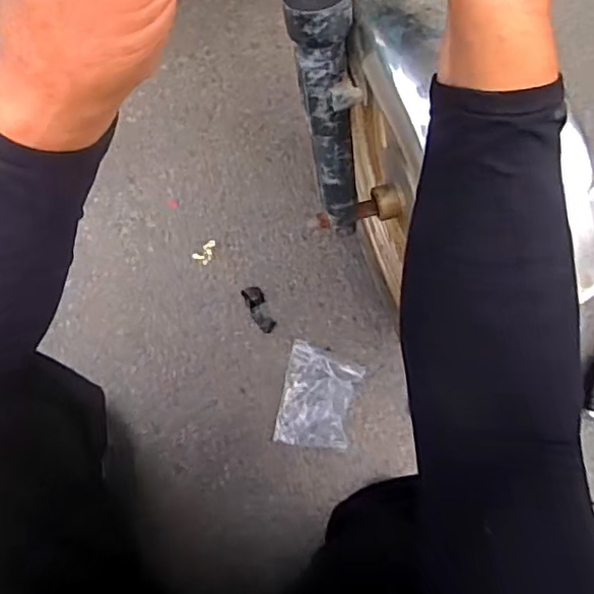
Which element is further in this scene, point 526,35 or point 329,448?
point 329,448

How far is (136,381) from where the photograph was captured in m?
0.798

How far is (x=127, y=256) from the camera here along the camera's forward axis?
829 millimetres

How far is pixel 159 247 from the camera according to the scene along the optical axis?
0.832 metres

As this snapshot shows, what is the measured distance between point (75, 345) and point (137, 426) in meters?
0.139

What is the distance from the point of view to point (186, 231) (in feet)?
2.742

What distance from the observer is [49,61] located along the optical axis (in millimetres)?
159

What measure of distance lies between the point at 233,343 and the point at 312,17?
514 millimetres

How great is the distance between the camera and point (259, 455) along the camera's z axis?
2.600 feet

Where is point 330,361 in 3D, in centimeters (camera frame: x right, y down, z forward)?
(3.7, 7.3, 79.0)

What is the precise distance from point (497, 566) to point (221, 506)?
52.2 cm

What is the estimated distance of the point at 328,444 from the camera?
78.3 centimetres

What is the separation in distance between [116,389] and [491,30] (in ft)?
2.269

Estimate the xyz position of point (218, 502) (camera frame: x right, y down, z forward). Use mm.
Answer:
(-103, 239, 777)

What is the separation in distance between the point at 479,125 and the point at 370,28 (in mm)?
198

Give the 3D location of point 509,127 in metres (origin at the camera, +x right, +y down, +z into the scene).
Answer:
(0.088, -0.074, 0.243)

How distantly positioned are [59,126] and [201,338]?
0.639 m

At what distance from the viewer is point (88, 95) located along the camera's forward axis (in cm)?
17.3

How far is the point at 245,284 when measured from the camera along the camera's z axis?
830 millimetres
